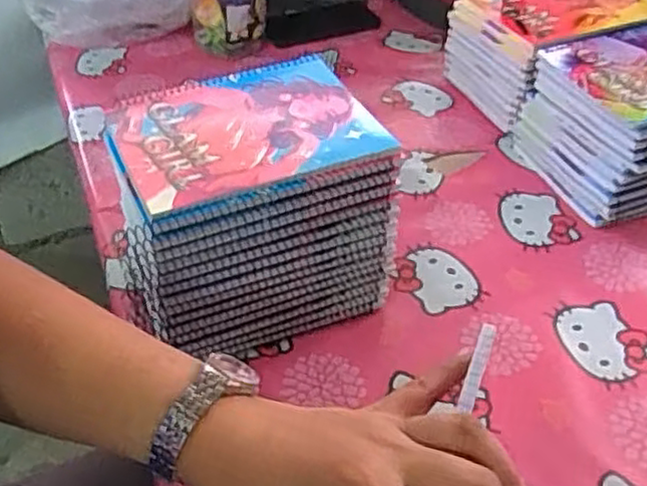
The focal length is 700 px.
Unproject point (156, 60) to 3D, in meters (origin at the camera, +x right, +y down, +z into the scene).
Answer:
(-0.235, -0.256, 0.955)

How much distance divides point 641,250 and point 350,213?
327 millimetres

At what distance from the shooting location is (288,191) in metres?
0.507

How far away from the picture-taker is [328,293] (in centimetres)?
59.6

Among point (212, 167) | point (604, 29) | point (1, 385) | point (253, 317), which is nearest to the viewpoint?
point (1, 385)

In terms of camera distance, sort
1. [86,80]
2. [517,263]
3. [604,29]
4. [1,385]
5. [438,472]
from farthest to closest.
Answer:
[86,80] → [604,29] → [517,263] → [1,385] → [438,472]

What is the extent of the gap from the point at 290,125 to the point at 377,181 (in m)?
0.083

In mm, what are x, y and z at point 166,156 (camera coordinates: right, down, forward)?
(-120, -66, 520)

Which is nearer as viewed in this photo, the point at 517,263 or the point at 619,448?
the point at 619,448

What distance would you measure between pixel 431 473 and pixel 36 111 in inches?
35.99

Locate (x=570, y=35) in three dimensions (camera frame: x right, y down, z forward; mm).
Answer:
(268, -228, 782)

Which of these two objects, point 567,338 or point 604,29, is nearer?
point 567,338

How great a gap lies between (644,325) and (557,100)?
24.9 cm

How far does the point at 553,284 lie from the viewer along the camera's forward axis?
668 millimetres

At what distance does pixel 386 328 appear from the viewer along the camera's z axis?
63.7 cm

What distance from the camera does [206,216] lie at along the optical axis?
48.6cm

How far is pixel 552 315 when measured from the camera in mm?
641

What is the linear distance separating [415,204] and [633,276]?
0.214 m

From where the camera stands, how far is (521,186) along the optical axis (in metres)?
0.774

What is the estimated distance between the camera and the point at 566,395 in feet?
1.906

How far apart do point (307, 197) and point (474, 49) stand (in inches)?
17.15

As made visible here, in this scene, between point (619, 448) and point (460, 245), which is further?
point (460, 245)

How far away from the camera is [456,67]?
896mm
